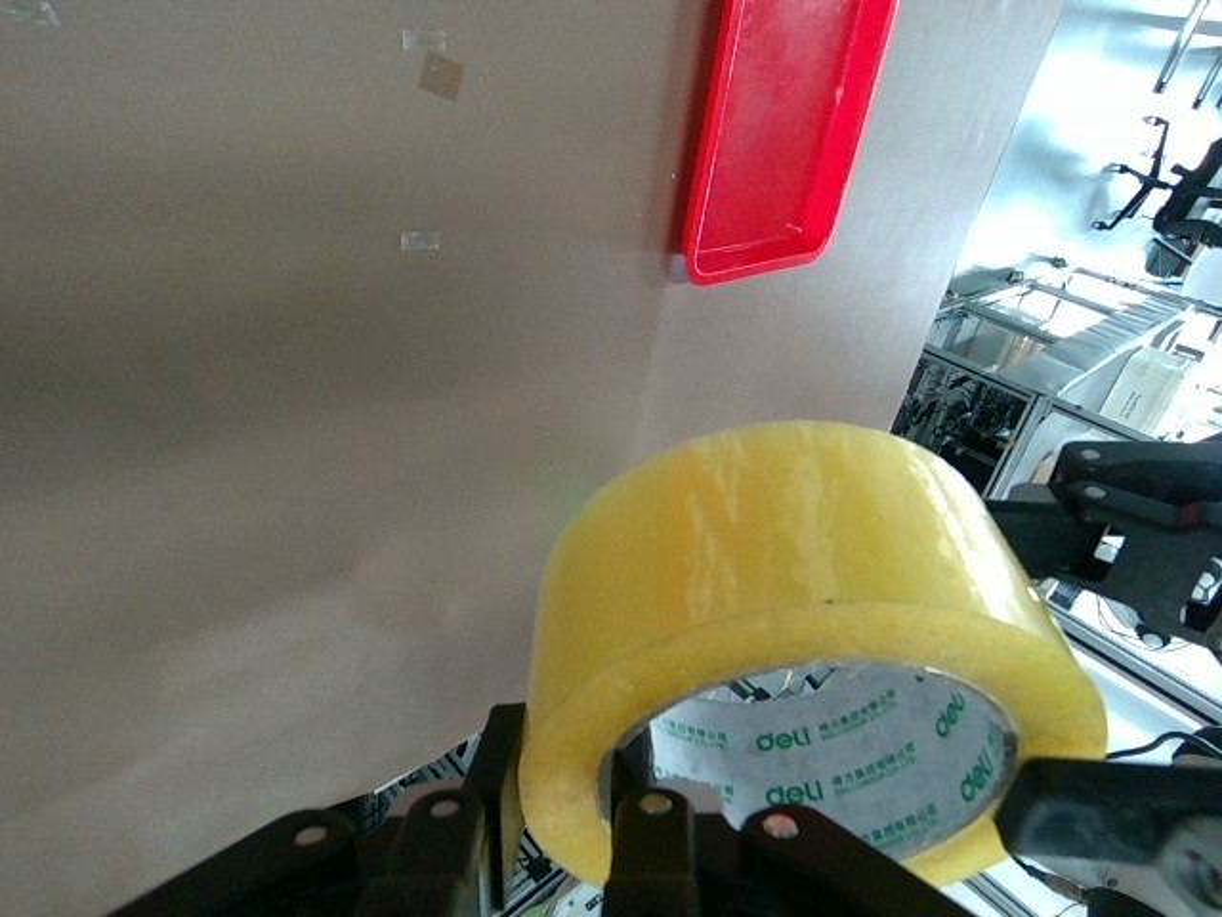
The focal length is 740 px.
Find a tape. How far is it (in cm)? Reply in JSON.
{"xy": [795, 600], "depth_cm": 11.3}
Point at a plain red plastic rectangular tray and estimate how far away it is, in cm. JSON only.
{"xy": [795, 65], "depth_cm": 76.5}
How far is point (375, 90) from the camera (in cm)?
48.0
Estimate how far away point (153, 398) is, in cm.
47.4
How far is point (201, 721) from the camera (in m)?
0.628
